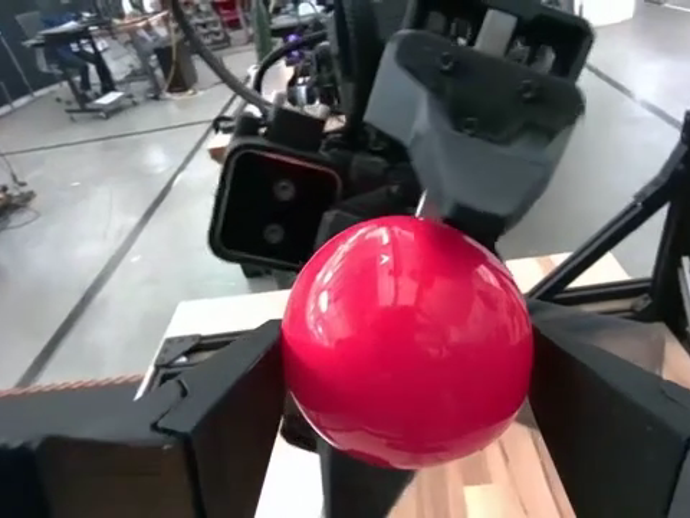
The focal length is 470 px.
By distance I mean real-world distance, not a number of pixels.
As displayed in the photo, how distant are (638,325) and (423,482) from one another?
30.4 cm

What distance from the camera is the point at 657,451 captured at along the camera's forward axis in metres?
0.06

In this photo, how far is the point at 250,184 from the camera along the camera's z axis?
0.609ft

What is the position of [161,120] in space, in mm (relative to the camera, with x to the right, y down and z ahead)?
(-2152, -1636, 5610)

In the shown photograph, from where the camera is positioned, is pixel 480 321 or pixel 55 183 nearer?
pixel 480 321

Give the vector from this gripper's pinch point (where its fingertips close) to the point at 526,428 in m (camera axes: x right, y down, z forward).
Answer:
(0.198, 0.178, 0.424)

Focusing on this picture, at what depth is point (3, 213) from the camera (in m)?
4.05

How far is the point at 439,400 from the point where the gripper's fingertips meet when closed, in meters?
0.02

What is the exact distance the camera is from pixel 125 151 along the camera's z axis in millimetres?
4826

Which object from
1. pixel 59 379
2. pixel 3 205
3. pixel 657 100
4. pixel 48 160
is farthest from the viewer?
pixel 48 160

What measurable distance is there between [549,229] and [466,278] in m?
2.52

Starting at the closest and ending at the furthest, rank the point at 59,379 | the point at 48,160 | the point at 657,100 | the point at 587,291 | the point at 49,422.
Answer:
the point at 587,291 < the point at 49,422 < the point at 59,379 < the point at 657,100 < the point at 48,160

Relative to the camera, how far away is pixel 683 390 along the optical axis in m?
0.07

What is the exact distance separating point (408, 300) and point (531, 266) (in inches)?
27.94

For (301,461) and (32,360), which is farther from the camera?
(32,360)

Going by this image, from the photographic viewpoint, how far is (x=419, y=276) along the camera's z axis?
0.09 meters

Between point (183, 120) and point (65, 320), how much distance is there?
348.0 centimetres

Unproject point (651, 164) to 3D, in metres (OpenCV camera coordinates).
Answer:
(1.868, -0.574, 2.717)

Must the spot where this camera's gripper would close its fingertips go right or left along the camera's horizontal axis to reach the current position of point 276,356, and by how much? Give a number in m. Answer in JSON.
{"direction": "left", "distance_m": 0.030}

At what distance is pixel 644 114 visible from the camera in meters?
3.33

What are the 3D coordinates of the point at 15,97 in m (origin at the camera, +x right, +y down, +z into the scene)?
(-3.917, -1.925, 5.731)

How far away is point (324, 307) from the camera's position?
0.09 meters

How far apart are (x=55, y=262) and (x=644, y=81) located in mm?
4726

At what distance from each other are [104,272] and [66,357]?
762mm

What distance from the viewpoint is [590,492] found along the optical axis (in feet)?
0.25

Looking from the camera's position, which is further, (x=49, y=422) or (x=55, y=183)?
(x=55, y=183)

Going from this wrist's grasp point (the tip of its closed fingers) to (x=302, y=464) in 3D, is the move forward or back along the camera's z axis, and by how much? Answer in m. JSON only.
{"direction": "forward", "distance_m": 0.433}
